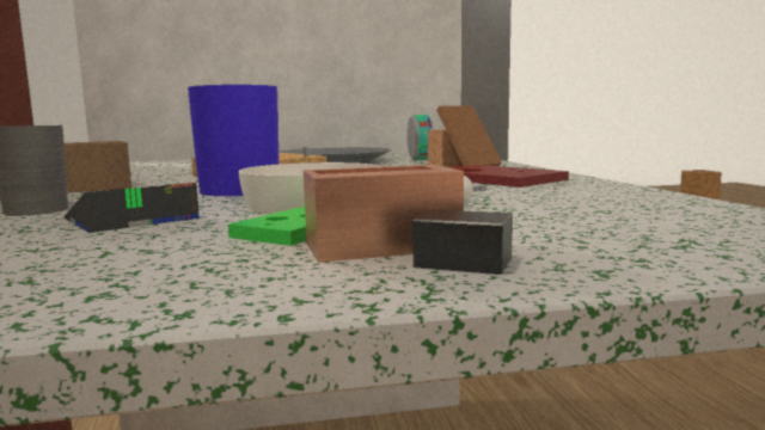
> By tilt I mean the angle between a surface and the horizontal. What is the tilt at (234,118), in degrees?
roughly 88°
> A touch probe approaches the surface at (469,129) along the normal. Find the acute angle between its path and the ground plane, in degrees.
roughly 36°
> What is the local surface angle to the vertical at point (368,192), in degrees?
roughly 0°
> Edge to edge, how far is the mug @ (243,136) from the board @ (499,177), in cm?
roughly 19.8cm
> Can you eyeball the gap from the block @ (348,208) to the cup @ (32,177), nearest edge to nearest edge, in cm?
roughly 29.2cm
